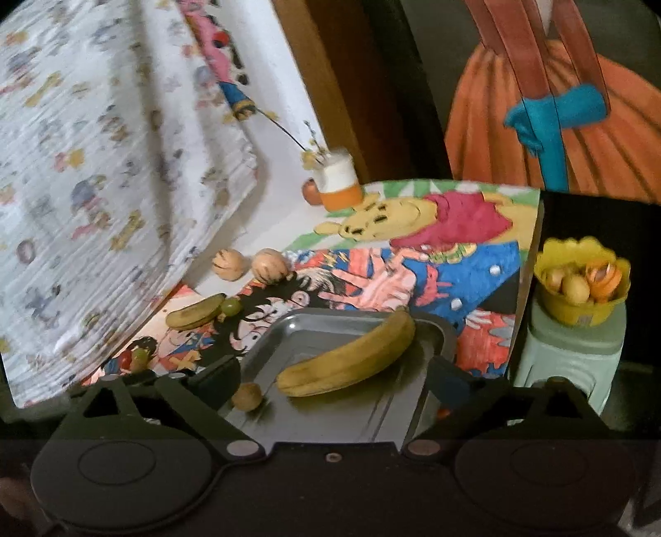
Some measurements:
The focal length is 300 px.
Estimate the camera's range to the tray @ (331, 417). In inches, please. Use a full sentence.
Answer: The z-distance from the camera to the tray @ (331, 417) is 9.1 in.
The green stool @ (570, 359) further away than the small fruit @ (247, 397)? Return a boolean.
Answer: True
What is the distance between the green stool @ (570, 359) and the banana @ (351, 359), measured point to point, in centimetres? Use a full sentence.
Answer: As the crow flies, the green stool @ (570, 359) to the banana @ (351, 359) is 51.2 cm.
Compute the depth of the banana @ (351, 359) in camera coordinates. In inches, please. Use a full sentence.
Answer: In camera coordinates, the banana @ (351, 359) has a depth of 9.2 in.
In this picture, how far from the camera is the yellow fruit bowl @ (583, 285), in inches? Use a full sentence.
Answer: Relative to the camera, the yellow fruit bowl @ (583, 285) sits at a depth of 16.6 in.
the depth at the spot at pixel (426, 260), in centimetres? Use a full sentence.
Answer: In camera coordinates, the spot at pixel (426, 260) has a depth of 32.6 cm.
